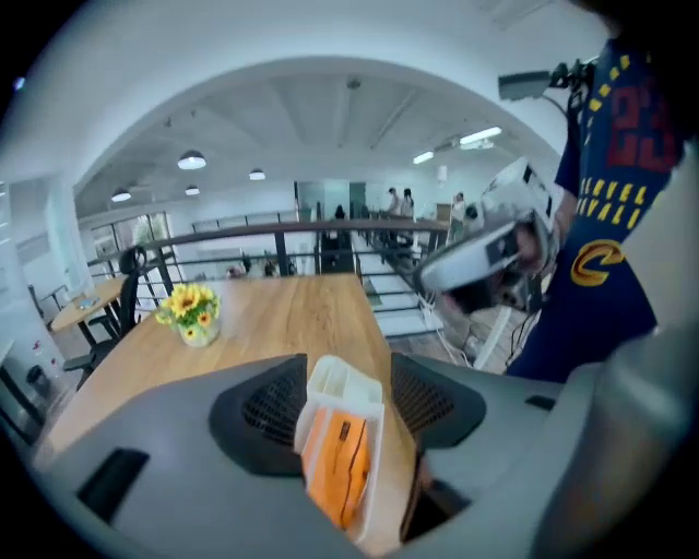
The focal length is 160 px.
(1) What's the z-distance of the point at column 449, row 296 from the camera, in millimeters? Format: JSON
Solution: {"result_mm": 156}
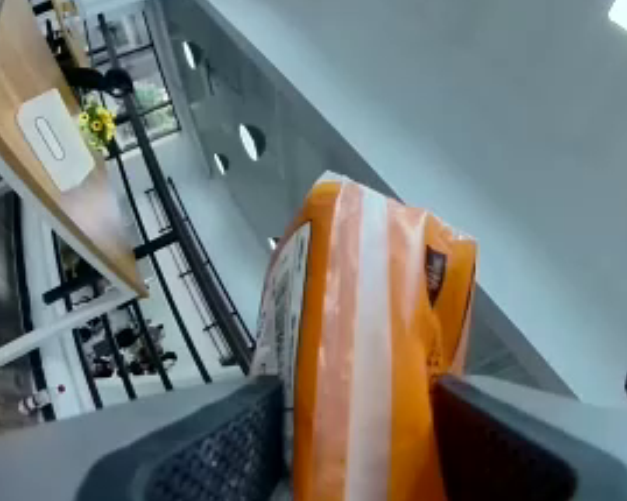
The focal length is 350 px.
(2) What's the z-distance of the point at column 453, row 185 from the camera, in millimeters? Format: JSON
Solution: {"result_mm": 2026}
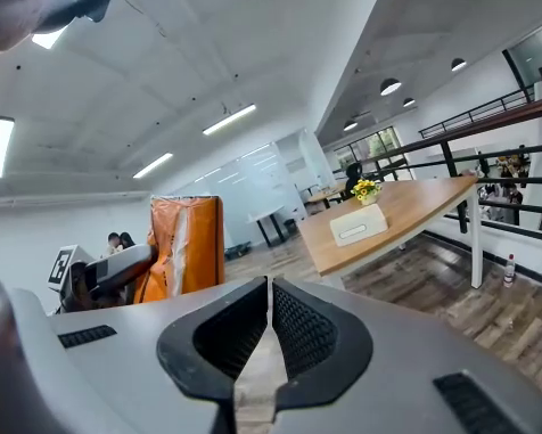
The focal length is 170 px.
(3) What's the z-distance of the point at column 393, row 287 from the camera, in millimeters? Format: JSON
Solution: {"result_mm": 1225}
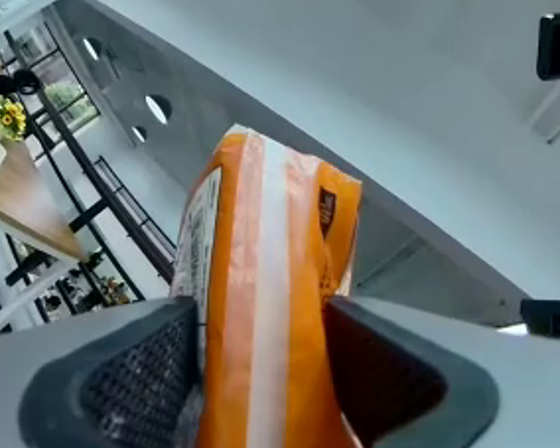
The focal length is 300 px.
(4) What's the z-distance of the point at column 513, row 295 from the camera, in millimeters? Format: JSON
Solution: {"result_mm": 1474}
